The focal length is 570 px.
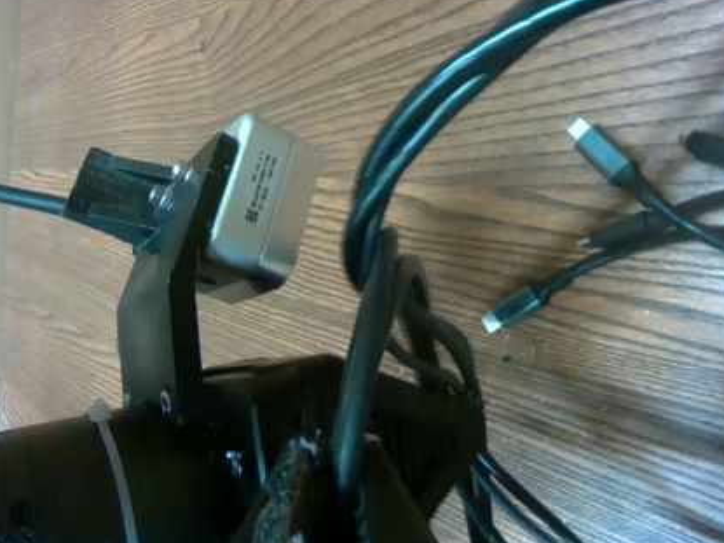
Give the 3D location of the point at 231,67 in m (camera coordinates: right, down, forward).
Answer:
(-0.093, -0.145, 0.396)

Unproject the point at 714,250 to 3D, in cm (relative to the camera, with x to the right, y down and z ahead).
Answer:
(12.2, -0.7, 19.7)

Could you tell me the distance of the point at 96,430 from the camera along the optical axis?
12.3 cm

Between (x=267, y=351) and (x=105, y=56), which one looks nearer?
(x=267, y=351)

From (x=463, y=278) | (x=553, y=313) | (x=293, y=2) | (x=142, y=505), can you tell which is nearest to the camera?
(x=142, y=505)

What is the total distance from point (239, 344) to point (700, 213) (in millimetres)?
283

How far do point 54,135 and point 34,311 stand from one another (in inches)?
8.43

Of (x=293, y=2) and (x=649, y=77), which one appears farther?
(x=293, y=2)

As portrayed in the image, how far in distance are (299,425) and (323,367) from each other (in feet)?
0.053

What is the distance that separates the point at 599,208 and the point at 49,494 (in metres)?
0.204

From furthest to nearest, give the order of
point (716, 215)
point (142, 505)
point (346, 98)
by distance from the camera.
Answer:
point (346, 98), point (716, 215), point (142, 505)

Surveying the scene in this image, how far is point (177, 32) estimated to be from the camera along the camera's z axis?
44.9 centimetres

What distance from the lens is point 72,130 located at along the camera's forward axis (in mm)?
601

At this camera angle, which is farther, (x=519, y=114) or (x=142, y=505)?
(x=519, y=114)

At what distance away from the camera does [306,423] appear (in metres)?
0.121

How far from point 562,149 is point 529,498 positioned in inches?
5.78

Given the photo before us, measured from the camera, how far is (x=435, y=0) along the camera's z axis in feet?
0.909

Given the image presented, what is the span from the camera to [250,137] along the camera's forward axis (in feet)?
0.471

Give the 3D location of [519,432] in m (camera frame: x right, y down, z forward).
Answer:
(0.068, 0.069, 0.247)

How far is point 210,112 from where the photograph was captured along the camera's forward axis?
0.413 metres

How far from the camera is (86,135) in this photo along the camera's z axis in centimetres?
57.4

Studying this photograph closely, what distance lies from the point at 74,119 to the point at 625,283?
1.916 feet

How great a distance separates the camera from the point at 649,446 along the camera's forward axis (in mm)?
212
